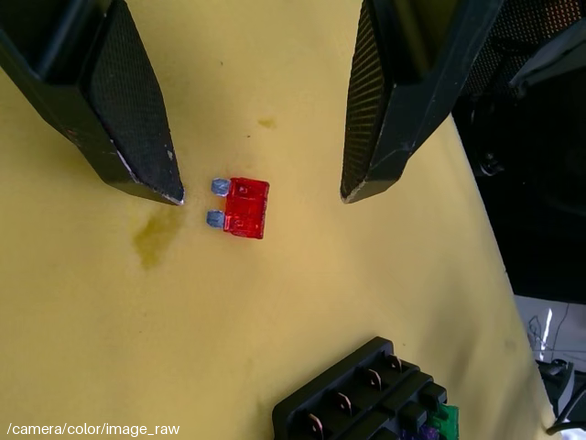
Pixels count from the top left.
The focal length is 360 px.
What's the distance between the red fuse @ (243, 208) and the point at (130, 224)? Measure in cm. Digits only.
3.2
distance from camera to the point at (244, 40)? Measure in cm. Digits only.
11.4
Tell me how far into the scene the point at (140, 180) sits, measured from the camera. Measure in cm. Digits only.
8.5
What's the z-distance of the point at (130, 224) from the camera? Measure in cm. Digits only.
9.5
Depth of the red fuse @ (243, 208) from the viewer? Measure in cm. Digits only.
11.1
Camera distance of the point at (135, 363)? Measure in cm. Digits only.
9.6
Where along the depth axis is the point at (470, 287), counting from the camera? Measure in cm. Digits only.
23.3
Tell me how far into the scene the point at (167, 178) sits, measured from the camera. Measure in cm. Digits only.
9.8
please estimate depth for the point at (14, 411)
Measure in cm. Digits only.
7.8
